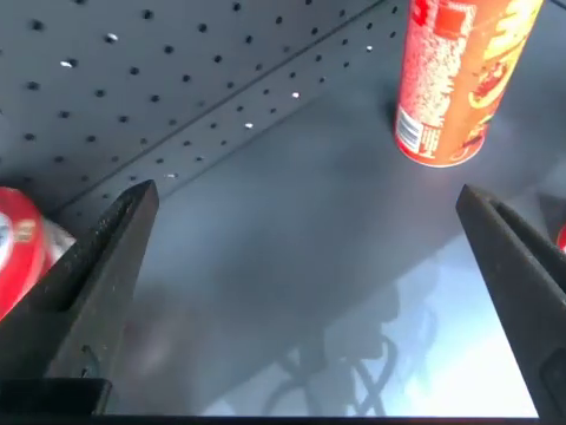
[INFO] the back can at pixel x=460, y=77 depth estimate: 209 millimeters.
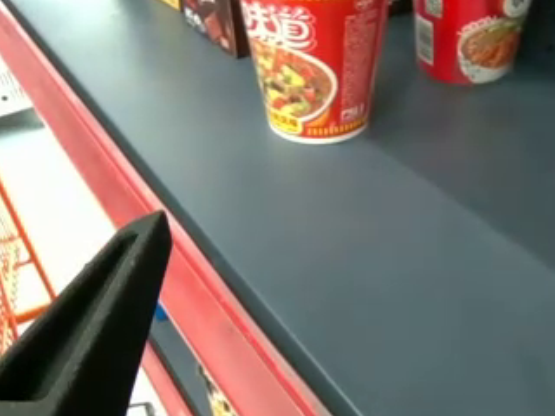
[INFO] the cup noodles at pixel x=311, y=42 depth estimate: 323 millimeters.
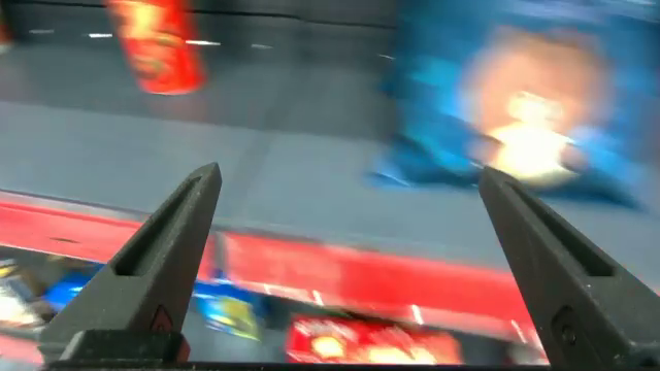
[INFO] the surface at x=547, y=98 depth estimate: 255 millimeters.
